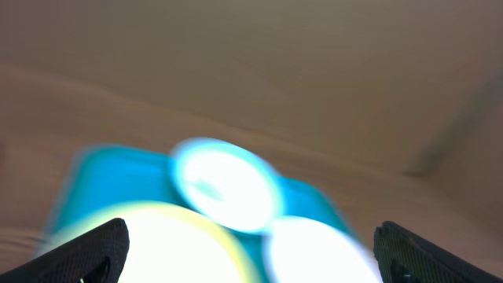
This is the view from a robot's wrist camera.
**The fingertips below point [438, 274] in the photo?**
No.

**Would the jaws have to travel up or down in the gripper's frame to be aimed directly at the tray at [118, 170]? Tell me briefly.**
Move down.

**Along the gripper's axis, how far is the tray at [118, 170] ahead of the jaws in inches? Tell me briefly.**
About 8.8 inches.

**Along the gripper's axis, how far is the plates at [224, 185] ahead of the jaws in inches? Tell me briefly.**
About 10.5 inches.

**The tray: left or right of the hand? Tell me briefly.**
Left!

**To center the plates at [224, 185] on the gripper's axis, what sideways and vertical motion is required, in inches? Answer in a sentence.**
It's 1.8 inches left and 6.7 inches down in the gripper's frame.

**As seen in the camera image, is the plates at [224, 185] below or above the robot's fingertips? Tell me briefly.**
In the camera image, the plates at [224, 185] is above the robot's fingertips.

